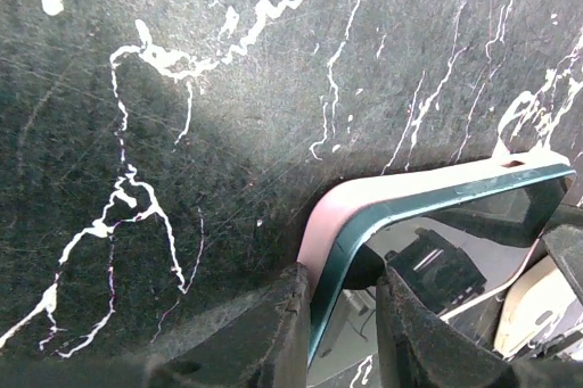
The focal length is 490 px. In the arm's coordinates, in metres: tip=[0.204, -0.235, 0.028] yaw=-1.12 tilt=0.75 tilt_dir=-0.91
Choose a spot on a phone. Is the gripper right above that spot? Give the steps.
Phone: at (448, 221)
Where the gripper would land: (345, 275)
Error right in the picture ~ 0.039 m
Error up in the picture ~ 0.005 m
Picture right, in the arm's axes = (cos(yaw), sin(yaw)) = (cos(-1.12), sin(-1.12)) = (0.436, -0.900)
Picture up, in the arm's axes = (-sin(yaw), cos(yaw)) = (0.900, 0.436)
Move = error right * picture right + error up * picture up = 0.039 * (0.436, -0.900) + 0.005 * (0.900, 0.436) = (0.022, -0.033) m
New position = tip + move = (0.204, -0.235) + (0.022, -0.033) = (0.226, -0.268) m
Length of the move = sqrt(0.022**2 + (-0.033)**2) = 0.040 m
Lined up (within 0.02 m)? 0.040 >= 0.02, so no
